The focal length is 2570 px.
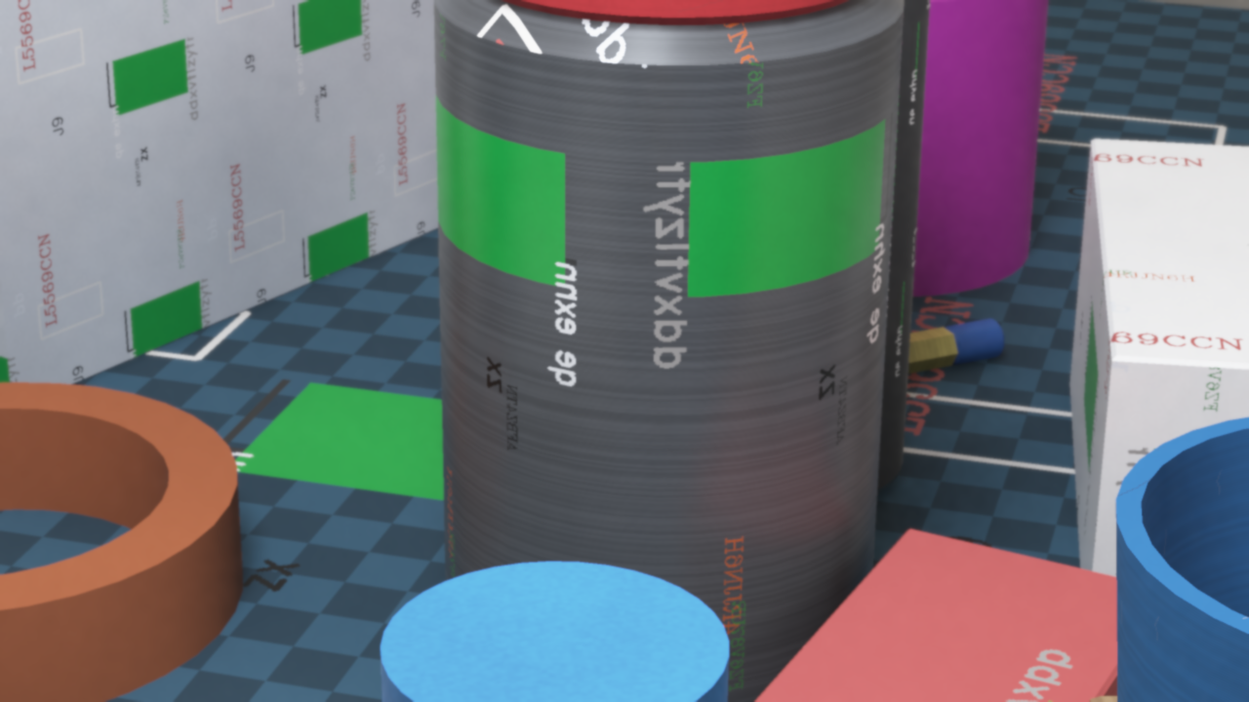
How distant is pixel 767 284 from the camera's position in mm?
431

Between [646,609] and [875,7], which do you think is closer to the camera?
[646,609]

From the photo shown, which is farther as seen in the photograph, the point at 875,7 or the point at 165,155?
the point at 165,155

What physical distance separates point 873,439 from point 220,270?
0.233 meters

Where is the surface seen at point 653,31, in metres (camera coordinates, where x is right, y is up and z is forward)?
(0.005, 0.052, 0.415)

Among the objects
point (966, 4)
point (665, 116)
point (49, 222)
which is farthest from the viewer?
point (966, 4)

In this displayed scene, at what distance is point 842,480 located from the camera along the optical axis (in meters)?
0.459

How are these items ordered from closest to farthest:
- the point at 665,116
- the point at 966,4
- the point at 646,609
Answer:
the point at 646,609 < the point at 665,116 < the point at 966,4

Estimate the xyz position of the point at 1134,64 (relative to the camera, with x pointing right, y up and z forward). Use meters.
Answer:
(0.171, 0.096, 0.862)

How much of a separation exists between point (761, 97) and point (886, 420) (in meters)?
0.149

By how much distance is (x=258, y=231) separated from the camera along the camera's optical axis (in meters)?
0.653

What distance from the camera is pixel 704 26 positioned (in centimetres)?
41.5

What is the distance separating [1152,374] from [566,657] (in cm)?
27.9

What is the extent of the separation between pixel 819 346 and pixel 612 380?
0.037 metres

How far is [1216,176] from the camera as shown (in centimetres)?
57.0

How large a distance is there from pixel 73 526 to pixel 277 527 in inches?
1.71

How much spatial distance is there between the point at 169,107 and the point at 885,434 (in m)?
0.193

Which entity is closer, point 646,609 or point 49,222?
point 646,609

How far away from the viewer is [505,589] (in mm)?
230

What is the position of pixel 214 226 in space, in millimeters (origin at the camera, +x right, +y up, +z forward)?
(-102, 31, 639)

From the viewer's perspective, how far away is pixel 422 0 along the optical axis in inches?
26.86

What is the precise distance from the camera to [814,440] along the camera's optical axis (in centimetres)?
44.9

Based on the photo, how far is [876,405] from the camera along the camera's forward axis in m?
0.467
